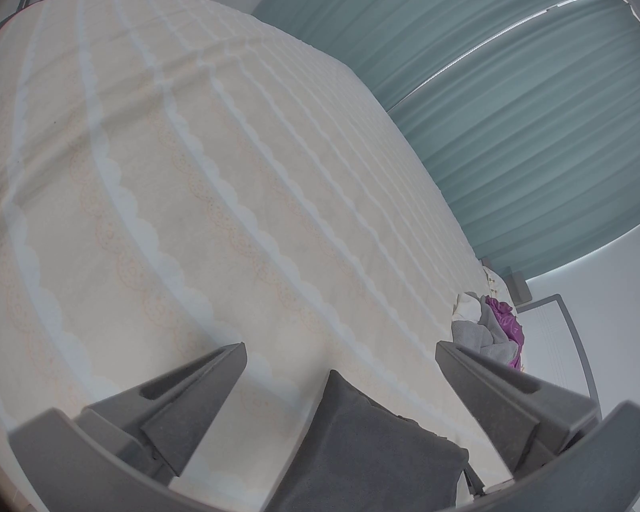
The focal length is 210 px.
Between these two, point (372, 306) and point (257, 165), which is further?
point (372, 306)

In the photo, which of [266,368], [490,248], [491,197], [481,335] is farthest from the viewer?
[490,248]

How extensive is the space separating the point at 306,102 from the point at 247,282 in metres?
0.352

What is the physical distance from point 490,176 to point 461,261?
883mm

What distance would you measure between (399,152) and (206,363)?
0.804 meters

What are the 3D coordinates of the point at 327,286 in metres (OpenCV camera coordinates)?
(0.007, 0.030, 0.202)

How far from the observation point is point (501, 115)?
81.1 centimetres

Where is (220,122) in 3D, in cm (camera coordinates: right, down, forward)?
(-10.9, -13.9, 18.5)

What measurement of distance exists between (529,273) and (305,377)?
1.981 meters

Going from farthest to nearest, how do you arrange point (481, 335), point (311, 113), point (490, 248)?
point (490, 248), point (481, 335), point (311, 113)

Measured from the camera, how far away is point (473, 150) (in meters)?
1.022

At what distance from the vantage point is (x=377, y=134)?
57.0 centimetres

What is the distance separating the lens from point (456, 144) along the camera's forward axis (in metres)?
1.063

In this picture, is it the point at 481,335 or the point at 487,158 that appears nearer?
the point at 481,335

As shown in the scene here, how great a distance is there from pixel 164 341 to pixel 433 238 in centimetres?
58.2

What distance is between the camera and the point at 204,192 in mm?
154

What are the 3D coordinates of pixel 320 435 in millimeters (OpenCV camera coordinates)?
(-3, 127, 120)

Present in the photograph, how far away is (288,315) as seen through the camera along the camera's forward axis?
0.164 m

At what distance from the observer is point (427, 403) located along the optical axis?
234mm

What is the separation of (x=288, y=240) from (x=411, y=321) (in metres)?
0.216

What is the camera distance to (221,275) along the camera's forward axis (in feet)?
0.466

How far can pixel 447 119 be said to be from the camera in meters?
1.011

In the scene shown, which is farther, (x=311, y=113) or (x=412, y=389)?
(x=311, y=113)
